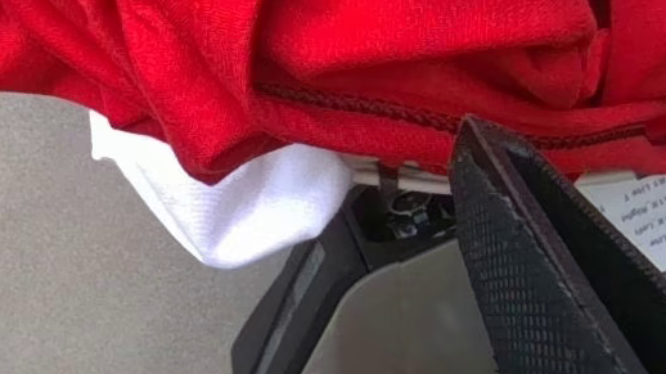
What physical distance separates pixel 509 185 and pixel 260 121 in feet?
0.195

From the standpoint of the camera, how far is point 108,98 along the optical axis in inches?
8.48

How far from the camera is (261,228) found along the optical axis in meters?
0.261

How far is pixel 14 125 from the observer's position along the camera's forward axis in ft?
1.868

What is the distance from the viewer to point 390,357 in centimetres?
41.4

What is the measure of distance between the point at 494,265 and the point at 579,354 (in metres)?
0.024

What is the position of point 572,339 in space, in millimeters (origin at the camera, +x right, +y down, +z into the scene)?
(24, 16, 97)

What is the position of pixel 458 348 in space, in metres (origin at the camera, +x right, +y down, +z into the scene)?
(0.056, 0.077, 0.422)

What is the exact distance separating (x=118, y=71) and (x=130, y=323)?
50.1 centimetres

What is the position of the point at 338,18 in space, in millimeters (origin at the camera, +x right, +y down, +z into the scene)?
(0, -30, 150)

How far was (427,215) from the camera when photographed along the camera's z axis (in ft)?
1.329

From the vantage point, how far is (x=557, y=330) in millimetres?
101

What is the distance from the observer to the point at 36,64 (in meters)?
0.214

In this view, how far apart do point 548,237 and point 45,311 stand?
0.600m

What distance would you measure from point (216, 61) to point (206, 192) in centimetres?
10.6

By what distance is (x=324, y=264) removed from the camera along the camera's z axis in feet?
1.368

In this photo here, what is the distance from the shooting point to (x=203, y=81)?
0.164 metres
